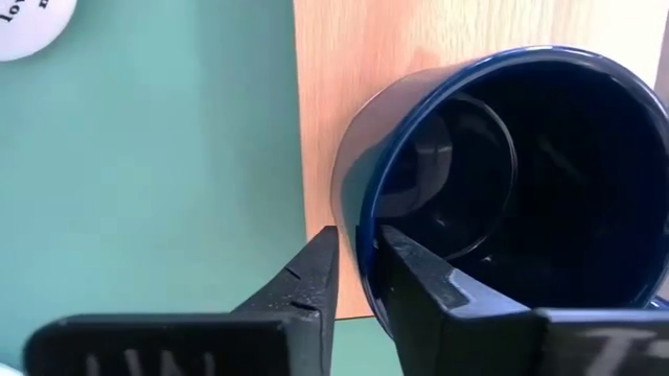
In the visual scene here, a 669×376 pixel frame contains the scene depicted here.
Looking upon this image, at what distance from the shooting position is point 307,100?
17.7 centimetres

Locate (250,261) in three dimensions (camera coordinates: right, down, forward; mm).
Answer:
(-59, 53, 243)

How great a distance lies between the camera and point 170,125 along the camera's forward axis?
0.215 metres

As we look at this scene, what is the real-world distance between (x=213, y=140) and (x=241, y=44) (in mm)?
63

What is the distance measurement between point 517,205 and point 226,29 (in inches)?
7.51

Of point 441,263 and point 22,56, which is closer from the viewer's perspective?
point 441,263

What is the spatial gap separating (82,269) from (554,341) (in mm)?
276

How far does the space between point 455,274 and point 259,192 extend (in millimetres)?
177

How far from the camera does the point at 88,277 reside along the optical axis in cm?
23.1

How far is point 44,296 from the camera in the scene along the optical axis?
0.755 ft

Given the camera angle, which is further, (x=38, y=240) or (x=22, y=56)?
(x=38, y=240)

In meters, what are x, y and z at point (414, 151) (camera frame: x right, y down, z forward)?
(0.040, -0.017, 0.166)

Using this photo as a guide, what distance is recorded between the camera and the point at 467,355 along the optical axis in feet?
0.178

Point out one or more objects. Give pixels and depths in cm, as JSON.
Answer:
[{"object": "dark blue mug", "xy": [502, 178], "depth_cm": 16.5}]

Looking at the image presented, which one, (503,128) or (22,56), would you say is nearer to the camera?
(503,128)

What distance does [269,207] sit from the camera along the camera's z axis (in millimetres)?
236

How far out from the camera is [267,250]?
9.55 inches

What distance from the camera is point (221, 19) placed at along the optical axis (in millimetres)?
205
